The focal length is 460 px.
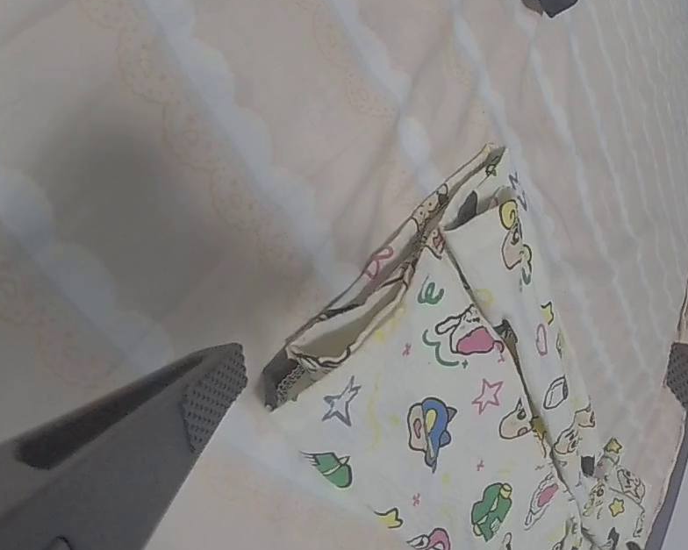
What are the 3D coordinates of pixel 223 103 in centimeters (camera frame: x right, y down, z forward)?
(-4.7, -6.1, 16.2)

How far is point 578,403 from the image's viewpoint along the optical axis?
38.5cm

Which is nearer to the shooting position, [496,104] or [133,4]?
[133,4]

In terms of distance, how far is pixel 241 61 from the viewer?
163mm

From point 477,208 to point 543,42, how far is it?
165 millimetres

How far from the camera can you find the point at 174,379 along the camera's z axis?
87mm

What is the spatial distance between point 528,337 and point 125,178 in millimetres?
245

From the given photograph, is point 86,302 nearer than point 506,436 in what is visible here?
Yes

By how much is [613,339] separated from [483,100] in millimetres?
359

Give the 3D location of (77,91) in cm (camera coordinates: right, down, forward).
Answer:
(-8.8, -5.2, 13.2)

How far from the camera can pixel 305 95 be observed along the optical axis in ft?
0.601

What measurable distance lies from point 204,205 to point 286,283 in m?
0.048

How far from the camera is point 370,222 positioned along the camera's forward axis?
217 millimetres

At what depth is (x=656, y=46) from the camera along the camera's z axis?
1.752 feet

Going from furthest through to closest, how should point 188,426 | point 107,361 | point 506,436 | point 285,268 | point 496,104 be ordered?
point 506,436 → point 496,104 → point 285,268 → point 107,361 → point 188,426

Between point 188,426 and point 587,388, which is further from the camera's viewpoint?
point 587,388

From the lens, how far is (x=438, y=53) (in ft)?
0.746

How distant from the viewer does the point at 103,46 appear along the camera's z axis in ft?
0.434

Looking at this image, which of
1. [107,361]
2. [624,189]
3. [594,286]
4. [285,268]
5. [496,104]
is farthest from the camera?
[624,189]

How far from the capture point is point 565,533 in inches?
16.30

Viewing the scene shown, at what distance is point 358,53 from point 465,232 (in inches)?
4.17

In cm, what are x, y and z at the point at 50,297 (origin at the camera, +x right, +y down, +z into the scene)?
(-9.3, 1.2, 14.0)

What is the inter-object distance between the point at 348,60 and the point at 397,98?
0.034m
